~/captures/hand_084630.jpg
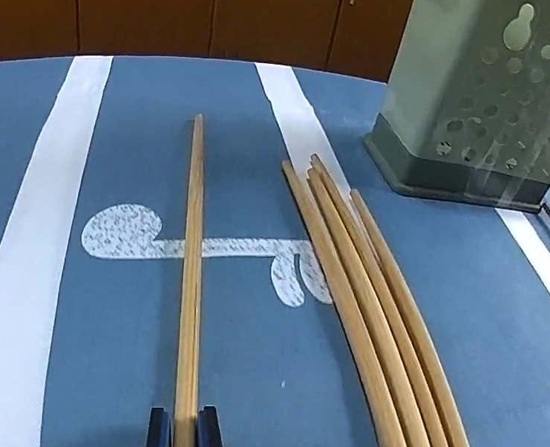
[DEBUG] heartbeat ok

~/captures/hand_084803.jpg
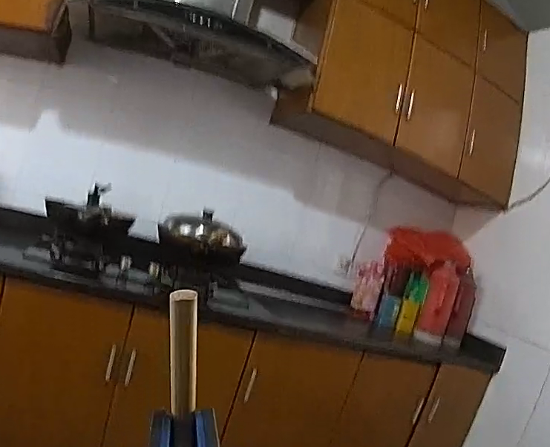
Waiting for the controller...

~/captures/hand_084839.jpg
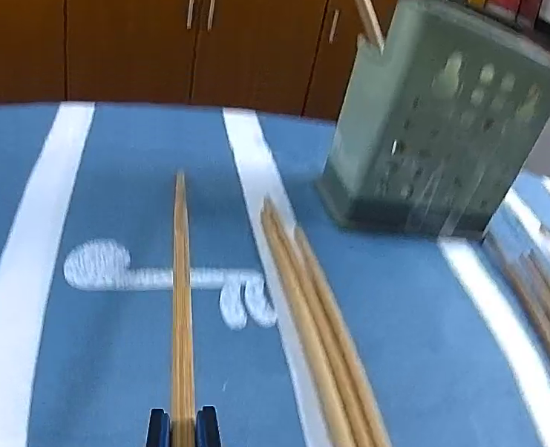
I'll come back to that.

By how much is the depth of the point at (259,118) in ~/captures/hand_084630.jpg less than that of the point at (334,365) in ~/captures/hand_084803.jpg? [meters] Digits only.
1.224
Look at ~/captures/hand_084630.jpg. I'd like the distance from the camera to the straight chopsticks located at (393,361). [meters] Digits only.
0.154
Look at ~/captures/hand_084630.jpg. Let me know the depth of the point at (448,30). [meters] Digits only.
0.194
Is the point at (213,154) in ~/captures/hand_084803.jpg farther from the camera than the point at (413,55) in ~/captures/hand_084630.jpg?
Yes.
